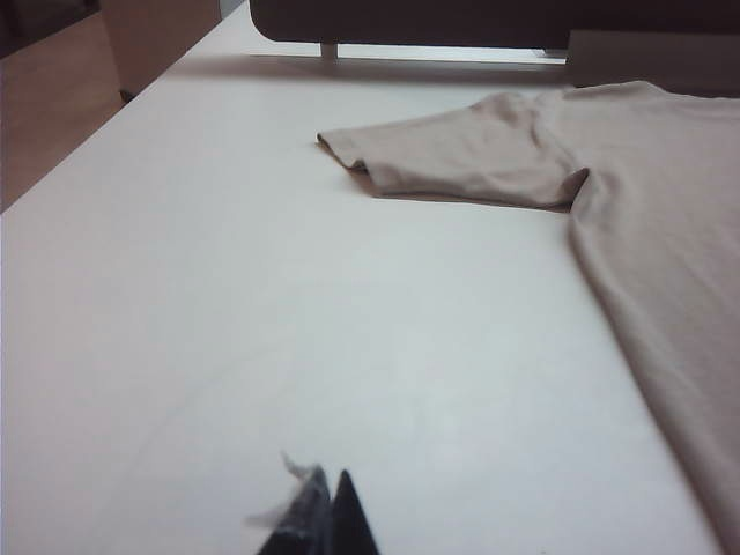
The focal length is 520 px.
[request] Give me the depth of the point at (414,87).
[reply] Measured from the camera, the point at (414,87) is 64.6 centimeters away.
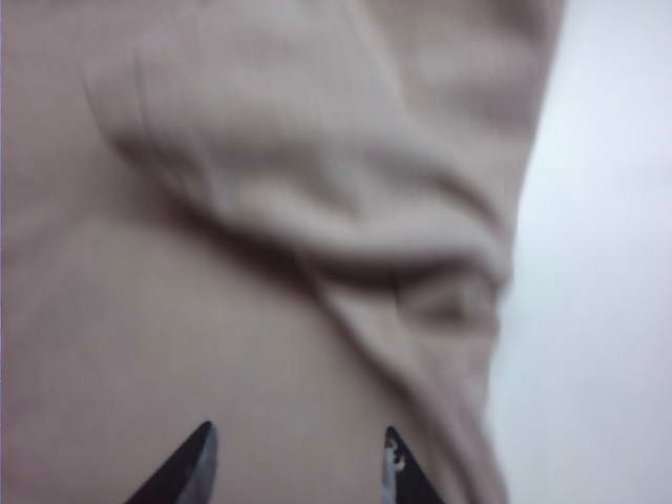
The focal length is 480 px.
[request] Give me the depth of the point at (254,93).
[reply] Measured from the camera, the point at (254,93) is 17.2 centimeters away.
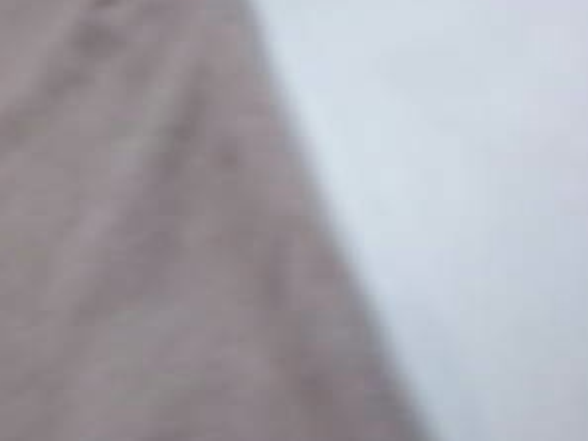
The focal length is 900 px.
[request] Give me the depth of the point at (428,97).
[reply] Measured from the camera, the point at (428,97) is 16.6 centimeters away.
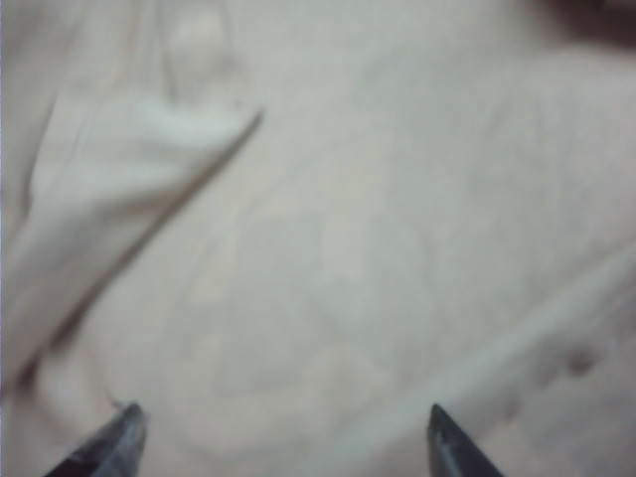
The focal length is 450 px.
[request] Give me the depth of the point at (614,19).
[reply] Measured from the camera, the point at (614,19) is 27.2 centimeters away.
